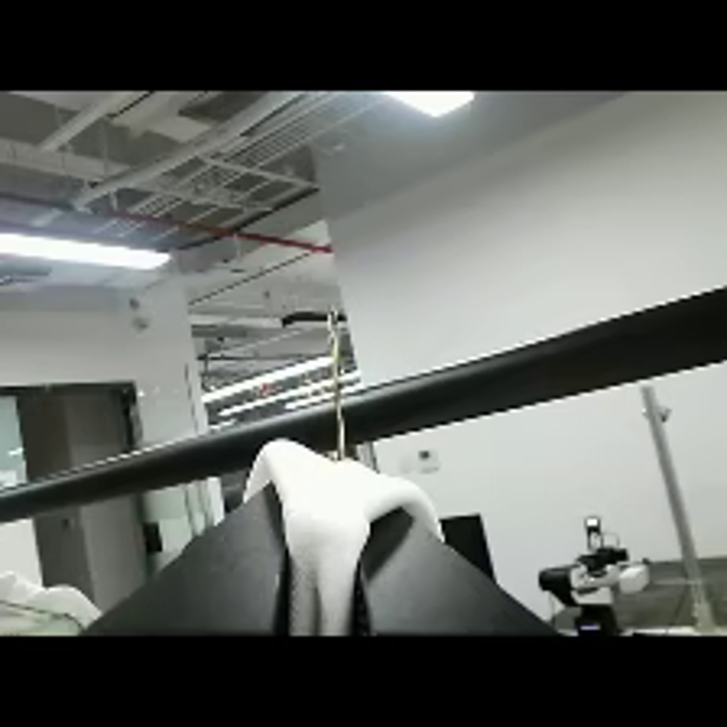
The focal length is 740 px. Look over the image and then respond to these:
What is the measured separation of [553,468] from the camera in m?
3.351

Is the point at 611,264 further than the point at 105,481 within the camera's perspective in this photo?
Yes

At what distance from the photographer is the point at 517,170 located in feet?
12.277

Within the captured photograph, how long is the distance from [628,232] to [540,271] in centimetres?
41.9

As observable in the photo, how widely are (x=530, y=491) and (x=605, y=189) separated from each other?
143.4cm

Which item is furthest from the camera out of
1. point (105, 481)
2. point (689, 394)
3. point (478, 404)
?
point (689, 394)

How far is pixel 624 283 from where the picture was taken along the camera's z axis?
10.887 ft

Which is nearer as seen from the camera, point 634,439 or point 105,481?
point 105,481

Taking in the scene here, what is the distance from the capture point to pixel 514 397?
1.227ft

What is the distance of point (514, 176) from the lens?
374.7cm

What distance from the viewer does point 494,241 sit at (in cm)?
375.6

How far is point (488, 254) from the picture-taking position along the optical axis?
377.0 centimetres

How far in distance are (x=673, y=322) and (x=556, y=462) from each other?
3175mm

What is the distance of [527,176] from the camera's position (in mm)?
3701

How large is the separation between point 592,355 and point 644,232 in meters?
3.315

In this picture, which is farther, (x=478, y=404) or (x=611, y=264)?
(x=611, y=264)

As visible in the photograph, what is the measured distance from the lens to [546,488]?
3359mm

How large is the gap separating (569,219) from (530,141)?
49.9 centimetres

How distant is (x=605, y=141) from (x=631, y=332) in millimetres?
3560

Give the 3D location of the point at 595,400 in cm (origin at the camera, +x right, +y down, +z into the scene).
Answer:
(123.2, -1.0, 327.6)

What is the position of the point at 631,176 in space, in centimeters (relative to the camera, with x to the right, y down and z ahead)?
(142.6, -102.3, 337.0)

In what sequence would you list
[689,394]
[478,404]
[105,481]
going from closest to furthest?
[478,404], [105,481], [689,394]

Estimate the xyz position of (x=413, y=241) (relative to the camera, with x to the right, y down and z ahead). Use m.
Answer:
(0.538, -0.884, 4.071)
